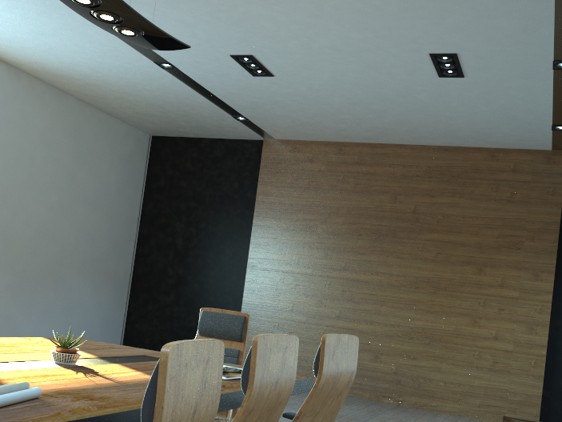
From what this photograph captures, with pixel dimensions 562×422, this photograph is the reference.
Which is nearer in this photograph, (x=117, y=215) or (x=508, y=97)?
(x=508, y=97)

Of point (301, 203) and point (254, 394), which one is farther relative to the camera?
point (301, 203)

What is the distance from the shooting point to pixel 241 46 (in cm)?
725

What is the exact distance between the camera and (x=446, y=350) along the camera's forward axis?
31.8 ft

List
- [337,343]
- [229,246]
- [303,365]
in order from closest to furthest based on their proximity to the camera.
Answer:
[337,343] → [303,365] → [229,246]

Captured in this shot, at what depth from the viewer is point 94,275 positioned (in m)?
10.8

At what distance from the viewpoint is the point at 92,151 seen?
10607 mm

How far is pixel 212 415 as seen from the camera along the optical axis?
175cm

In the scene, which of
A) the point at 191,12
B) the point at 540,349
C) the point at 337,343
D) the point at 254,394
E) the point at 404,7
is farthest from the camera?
the point at 540,349

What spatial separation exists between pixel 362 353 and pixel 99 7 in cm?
754

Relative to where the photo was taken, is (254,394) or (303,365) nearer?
(254,394)

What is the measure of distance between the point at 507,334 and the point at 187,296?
16.2 feet

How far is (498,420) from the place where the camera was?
9.27m

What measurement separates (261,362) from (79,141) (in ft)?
28.5

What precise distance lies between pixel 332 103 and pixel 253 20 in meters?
2.47

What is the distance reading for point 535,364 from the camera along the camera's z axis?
926 centimetres

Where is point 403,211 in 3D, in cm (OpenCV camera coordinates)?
(176, 0, 1022)

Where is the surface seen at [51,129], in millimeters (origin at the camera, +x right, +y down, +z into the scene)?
(-3134, -1108, 9746)

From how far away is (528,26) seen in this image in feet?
19.4

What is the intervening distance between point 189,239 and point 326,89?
4.21 meters

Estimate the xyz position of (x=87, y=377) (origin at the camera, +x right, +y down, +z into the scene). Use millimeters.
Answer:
(-846, 727, 3051)

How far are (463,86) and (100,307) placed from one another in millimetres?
6514

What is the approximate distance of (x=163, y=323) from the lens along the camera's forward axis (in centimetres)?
1140
